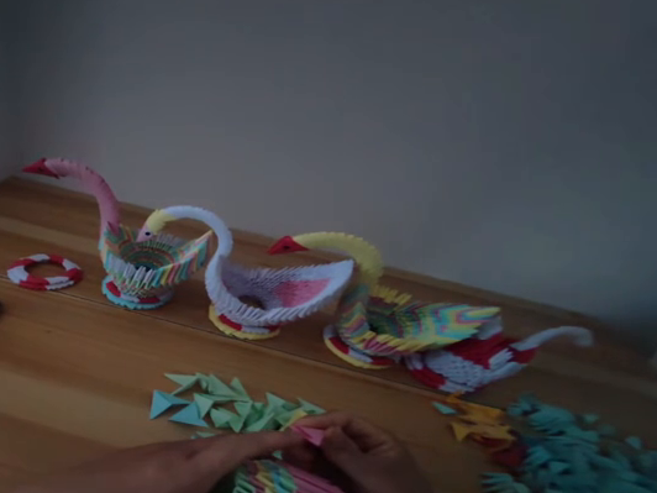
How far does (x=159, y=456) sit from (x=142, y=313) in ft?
1.005

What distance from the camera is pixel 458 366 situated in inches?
22.47

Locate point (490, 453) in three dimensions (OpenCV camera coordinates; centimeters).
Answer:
(16.6, 29.1, 49.0)

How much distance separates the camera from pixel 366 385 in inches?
20.70

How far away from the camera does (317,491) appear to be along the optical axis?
212 mm

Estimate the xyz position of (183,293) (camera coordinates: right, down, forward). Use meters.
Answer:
(-0.189, 0.079, 0.541)

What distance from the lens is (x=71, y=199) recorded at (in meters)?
0.652

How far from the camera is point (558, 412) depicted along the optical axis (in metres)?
0.605

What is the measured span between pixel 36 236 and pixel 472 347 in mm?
627

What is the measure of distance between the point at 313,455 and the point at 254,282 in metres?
0.321

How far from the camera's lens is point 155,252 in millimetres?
506

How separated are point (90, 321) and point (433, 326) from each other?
0.415 metres

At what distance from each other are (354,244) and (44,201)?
1.784ft

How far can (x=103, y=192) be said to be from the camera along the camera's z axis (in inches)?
15.70

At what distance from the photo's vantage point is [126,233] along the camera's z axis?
46.8 cm

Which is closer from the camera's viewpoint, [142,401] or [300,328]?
[142,401]

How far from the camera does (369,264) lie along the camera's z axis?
0.490 m

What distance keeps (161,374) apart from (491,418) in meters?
0.391

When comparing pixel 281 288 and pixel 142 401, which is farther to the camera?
pixel 281 288

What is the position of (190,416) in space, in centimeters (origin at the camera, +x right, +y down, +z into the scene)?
(-11.4, 21.4, 33.9)
